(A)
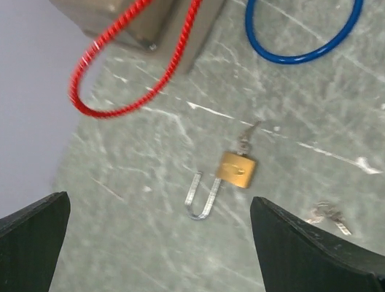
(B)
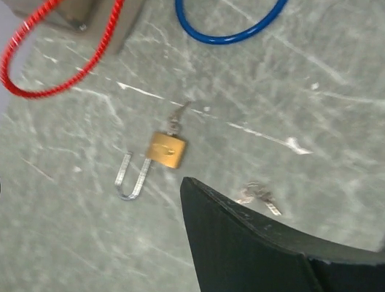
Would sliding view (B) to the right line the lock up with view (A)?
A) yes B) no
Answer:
A)
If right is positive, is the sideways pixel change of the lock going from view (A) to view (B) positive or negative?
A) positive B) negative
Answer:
B)
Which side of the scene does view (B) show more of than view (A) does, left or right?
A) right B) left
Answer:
A)
